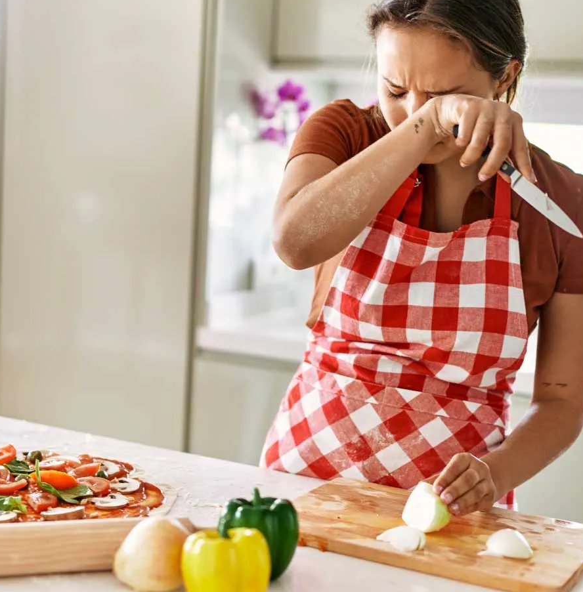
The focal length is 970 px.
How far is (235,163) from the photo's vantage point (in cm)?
252

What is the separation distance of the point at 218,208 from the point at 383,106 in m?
1.21

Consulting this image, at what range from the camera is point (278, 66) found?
97.7 inches

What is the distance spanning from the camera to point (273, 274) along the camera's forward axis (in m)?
2.76

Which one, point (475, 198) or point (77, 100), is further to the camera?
point (77, 100)

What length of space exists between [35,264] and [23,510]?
5.35ft

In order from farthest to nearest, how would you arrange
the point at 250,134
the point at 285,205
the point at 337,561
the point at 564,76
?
the point at 250,134, the point at 564,76, the point at 285,205, the point at 337,561

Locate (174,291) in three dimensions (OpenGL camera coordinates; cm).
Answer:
(-29, 1, -241)

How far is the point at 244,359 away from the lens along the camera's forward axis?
234 centimetres

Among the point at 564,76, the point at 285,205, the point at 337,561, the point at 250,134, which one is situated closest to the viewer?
the point at 337,561

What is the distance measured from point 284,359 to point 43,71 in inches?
39.5

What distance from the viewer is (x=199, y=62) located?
7.69ft

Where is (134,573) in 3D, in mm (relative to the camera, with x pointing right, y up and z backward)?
(-143, -253, -888)

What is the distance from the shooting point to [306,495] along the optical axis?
3.81ft

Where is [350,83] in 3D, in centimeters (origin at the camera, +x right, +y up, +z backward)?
(17, 60, -273)

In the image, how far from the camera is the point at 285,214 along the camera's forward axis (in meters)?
1.22

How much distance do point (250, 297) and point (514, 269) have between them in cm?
135

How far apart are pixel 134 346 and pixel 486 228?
134 centimetres

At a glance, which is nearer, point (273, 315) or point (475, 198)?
point (475, 198)

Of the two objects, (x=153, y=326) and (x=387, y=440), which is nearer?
(x=387, y=440)

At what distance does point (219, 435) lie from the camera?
2.39 meters

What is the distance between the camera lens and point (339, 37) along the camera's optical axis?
2362mm

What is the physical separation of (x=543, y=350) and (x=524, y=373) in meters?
0.70
